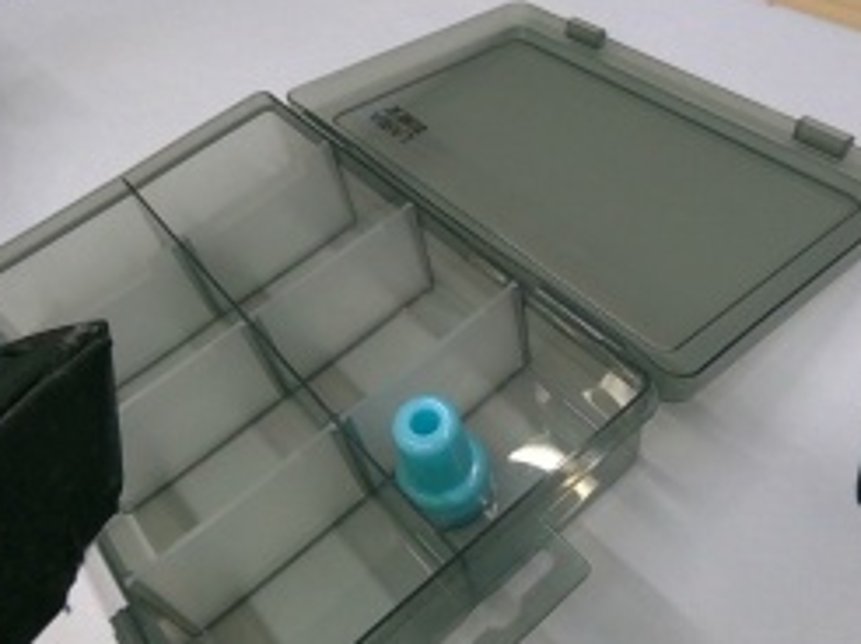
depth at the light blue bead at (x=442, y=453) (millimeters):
192
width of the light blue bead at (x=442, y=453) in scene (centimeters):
2.4
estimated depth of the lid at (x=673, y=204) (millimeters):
272
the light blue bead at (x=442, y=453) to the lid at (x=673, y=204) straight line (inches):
5.4
